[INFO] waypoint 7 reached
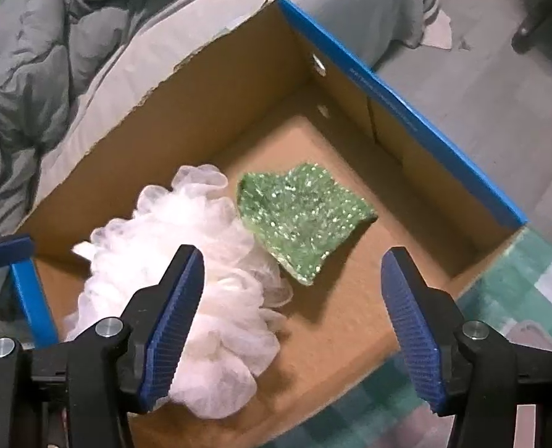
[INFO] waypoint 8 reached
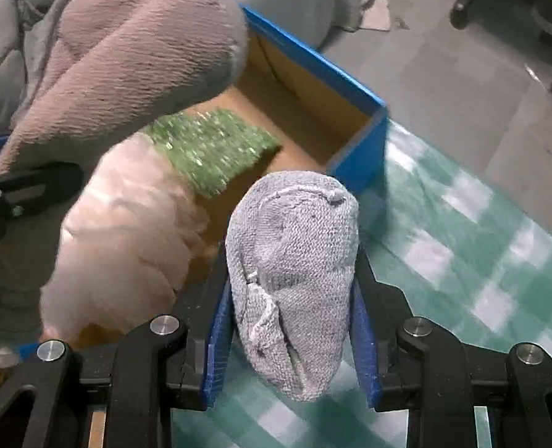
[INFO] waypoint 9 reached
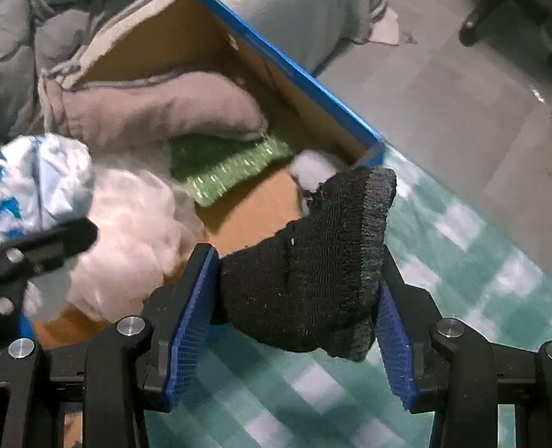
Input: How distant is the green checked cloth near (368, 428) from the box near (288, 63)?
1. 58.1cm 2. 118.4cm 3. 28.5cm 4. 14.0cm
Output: 3. 28.5cm
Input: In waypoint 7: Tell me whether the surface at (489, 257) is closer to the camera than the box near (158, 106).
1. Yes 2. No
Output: 1. Yes
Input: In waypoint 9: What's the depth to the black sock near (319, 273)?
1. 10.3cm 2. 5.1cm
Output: 1. 10.3cm
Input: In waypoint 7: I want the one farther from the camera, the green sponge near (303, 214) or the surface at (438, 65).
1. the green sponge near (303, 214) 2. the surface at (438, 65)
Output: 2. the surface at (438, 65)
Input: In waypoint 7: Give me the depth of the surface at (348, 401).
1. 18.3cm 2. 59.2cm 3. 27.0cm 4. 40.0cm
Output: 3. 27.0cm
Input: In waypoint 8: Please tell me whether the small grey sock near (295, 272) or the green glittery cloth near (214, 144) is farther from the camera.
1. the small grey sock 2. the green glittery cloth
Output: 2. the green glittery cloth
